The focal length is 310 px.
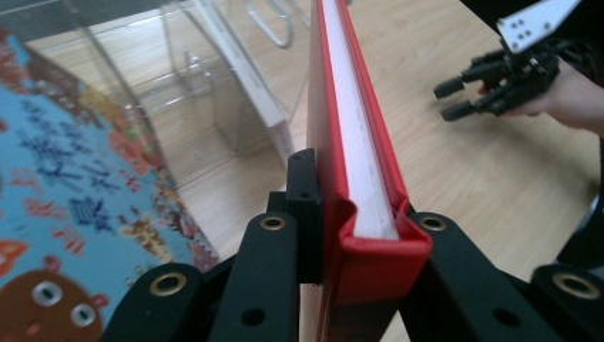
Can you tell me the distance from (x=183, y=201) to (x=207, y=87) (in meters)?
0.157

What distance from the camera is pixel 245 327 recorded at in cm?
4.7

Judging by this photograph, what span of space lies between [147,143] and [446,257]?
1.124 feet

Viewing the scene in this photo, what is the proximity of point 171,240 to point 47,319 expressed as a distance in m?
0.130

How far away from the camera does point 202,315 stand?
63 millimetres

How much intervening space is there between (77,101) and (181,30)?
13.1 centimetres

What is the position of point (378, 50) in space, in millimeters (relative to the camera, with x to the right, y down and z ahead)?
(125, -198, 505)

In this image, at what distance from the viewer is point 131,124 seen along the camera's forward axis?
0.343 metres

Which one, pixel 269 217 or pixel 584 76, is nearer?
pixel 269 217

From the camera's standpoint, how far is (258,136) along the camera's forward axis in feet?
1.239

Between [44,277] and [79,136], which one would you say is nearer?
[44,277]

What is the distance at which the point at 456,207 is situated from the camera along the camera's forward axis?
405 mm

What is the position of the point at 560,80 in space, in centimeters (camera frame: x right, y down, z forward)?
(32.3, -11.3, 38.3)

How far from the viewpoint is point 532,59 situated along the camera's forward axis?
1.209 ft

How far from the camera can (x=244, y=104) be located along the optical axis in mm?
286

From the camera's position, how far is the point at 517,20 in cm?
35.6

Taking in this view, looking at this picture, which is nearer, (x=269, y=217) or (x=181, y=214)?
(x=269, y=217)
